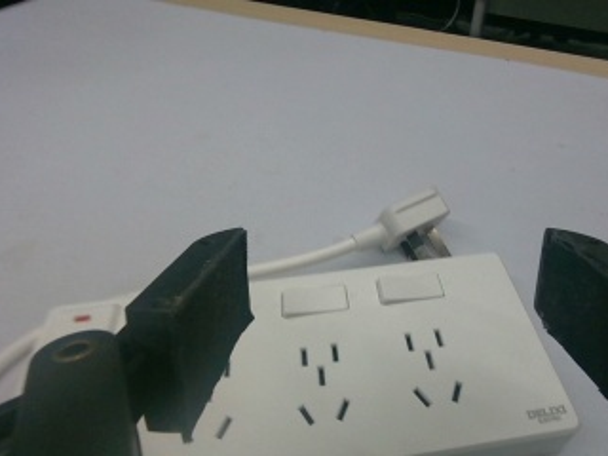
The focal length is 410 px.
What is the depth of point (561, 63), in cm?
40.7
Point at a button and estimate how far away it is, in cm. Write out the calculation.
Location: (306, 301)
Opposite edges: (282, 304), (346, 298)
Size in pixels = √((346 − 282)² + (304 − 298)²) = 64 px
True size ≈ 2.8 cm
Distance from the camera = focal length × true size / size in pixels = 410 × 2.8 / 64 = 17.9 cm
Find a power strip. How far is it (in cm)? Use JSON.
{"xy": [390, 363], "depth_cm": 16.0}
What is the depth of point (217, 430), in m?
0.144
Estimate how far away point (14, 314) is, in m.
0.204
